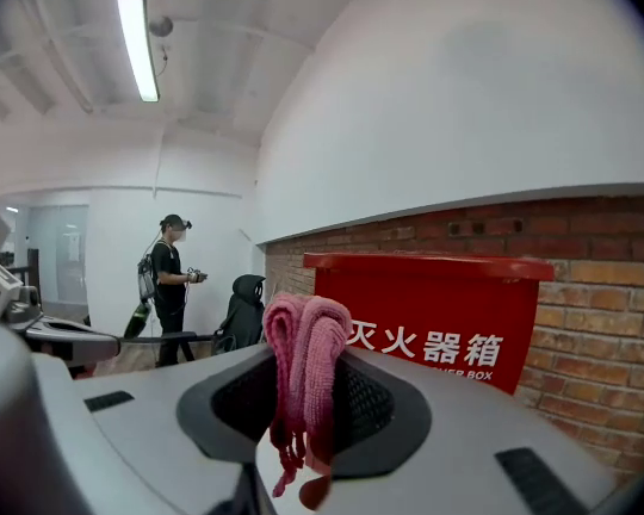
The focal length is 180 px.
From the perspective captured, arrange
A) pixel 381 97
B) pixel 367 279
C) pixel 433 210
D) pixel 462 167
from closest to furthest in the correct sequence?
pixel 367 279 → pixel 462 167 → pixel 433 210 → pixel 381 97

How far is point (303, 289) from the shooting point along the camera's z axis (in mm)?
1462

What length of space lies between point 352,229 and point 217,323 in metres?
2.411

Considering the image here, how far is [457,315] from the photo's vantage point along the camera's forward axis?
0.200m

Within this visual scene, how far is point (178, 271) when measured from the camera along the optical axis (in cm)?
145.7

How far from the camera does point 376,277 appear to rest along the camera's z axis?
24.9 centimetres

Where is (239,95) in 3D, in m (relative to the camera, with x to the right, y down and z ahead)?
(-1.012, -2.060, 1.671)

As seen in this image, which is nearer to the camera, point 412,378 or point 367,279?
point 412,378

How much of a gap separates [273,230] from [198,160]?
1.811 m

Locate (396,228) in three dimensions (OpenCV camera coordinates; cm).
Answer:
(31.5, -12.2, 73.2)

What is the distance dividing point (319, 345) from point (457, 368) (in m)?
0.244

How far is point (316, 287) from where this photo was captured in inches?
11.67

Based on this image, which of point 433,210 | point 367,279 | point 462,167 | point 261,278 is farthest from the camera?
point 261,278

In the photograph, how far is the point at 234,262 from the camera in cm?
244.7

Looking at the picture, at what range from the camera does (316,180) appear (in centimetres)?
103.1

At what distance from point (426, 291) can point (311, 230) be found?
933 millimetres

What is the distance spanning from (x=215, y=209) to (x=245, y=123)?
140.7cm

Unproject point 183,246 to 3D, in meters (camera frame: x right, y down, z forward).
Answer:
(-1.888, -0.151, 2.054)

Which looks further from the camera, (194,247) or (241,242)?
(241,242)

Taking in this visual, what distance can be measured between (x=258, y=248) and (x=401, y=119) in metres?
2.403

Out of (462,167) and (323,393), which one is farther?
(462,167)

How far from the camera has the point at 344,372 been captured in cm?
8.3

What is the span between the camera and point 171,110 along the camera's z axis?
5.260 ft
